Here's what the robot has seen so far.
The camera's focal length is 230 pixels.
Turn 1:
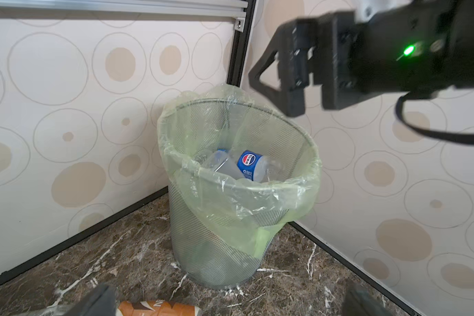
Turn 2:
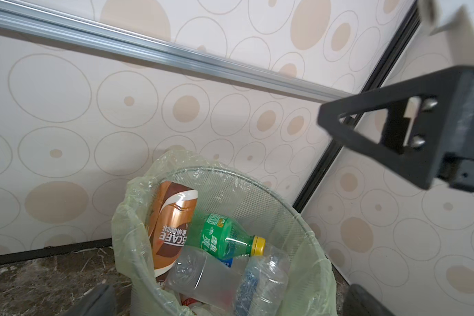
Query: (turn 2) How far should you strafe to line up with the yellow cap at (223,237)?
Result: 0.5cm to the left.
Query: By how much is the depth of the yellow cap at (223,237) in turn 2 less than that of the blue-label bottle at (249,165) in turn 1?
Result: 11.9cm.
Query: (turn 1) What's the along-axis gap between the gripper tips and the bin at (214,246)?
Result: 24.8cm.
